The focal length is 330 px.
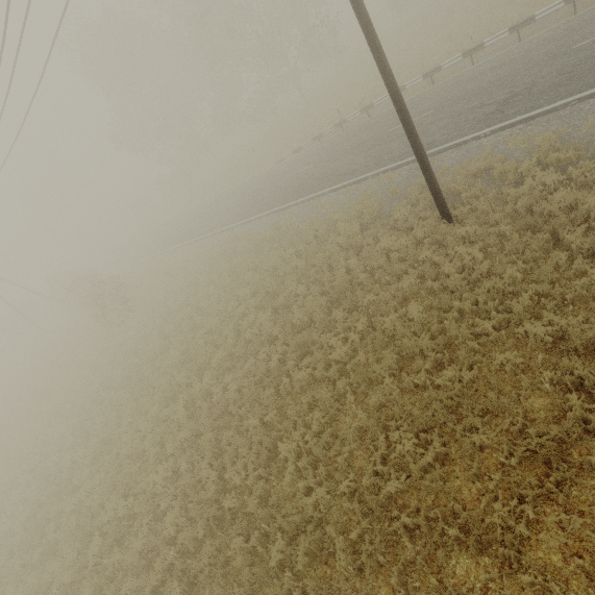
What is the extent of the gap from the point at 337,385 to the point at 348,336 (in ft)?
6.19

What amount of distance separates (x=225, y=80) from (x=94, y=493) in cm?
3467

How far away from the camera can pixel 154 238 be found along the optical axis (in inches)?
1357

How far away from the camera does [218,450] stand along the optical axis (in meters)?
10.0

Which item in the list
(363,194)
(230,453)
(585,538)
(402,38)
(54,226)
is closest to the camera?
(585,538)

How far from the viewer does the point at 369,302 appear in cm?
1024

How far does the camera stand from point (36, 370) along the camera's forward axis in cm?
2645

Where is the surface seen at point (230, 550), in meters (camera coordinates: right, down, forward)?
(-1.57, 5.93, 7.76)

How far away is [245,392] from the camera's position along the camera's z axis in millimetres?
10222

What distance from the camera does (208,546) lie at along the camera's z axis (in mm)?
7558

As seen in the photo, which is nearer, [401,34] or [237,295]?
[237,295]

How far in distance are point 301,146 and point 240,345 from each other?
17885 mm

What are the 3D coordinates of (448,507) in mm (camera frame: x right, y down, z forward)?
(2662, 3713, 5905)

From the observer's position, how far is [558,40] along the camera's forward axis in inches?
543

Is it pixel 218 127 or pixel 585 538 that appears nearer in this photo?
pixel 585 538

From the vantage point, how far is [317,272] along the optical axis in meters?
13.5

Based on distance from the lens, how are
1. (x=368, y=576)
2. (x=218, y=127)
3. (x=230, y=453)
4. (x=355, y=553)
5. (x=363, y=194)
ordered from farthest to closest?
1. (x=218, y=127)
2. (x=363, y=194)
3. (x=230, y=453)
4. (x=355, y=553)
5. (x=368, y=576)

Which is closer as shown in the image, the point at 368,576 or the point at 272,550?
the point at 368,576

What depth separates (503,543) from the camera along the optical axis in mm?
5143

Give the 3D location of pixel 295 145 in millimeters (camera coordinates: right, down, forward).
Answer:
(-184, -12099, 26572)
